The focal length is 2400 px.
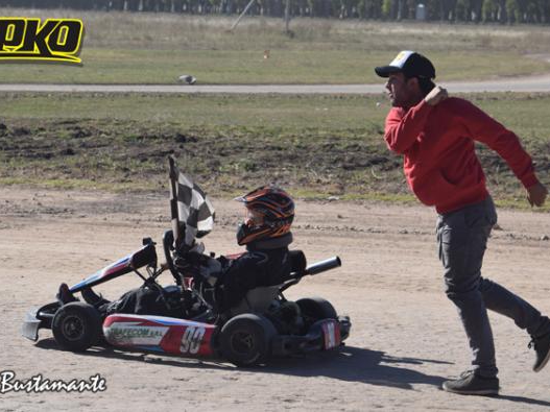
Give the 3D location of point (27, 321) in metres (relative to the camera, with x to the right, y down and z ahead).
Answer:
(-1.71, 0.80, 16.59)

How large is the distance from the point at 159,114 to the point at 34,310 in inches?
1596

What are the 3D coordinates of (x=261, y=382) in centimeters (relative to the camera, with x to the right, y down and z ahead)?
(-8, 108, 1475)

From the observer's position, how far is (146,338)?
1578 centimetres

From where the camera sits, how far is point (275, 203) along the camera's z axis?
15446 mm

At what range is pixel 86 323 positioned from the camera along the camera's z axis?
52.5 feet

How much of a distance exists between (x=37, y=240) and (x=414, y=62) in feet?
40.7

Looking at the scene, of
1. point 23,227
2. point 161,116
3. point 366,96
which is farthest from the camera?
point 366,96

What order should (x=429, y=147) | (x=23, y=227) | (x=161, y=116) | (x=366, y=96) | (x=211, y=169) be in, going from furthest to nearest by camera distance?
(x=366, y=96) → (x=161, y=116) → (x=211, y=169) → (x=23, y=227) → (x=429, y=147)

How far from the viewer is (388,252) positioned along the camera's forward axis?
2450 cm

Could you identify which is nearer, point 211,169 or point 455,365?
point 455,365

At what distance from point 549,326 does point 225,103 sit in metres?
51.4

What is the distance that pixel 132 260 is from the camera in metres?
16.2

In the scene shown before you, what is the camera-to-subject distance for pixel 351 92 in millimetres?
76841

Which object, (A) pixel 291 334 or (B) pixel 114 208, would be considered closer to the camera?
(A) pixel 291 334

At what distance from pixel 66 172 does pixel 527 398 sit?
23676 millimetres

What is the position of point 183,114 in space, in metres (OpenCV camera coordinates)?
(-2.22, -2.22, 58.01)

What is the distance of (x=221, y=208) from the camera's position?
30.5 m

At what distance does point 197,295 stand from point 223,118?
40135 millimetres

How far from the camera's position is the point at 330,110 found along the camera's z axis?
62.7 metres

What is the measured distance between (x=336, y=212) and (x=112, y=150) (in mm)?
11270

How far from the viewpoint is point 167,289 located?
16431 mm

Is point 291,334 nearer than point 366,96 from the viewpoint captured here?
Yes
